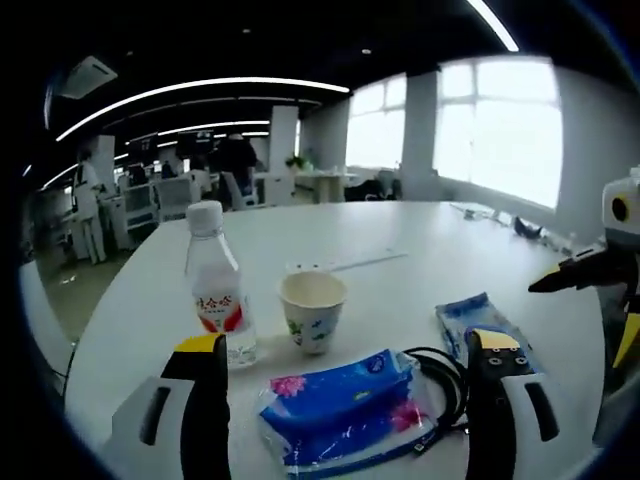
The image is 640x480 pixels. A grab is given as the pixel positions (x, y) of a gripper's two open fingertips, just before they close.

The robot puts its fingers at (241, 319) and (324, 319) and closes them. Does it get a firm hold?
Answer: No

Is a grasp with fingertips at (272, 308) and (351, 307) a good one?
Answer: Yes

